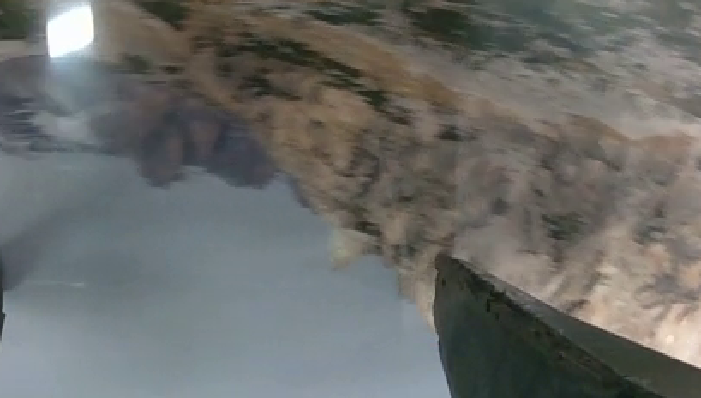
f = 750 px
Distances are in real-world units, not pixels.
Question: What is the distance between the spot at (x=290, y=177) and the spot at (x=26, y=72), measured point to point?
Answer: ~5.0 cm

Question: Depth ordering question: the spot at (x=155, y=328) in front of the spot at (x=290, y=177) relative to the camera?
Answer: no

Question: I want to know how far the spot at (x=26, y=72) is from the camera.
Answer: ~11.5 cm

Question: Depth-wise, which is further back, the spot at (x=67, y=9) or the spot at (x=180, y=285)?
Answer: the spot at (x=180, y=285)

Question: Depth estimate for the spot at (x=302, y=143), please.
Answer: ~13.3 cm

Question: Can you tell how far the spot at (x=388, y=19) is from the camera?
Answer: ~11.9 cm

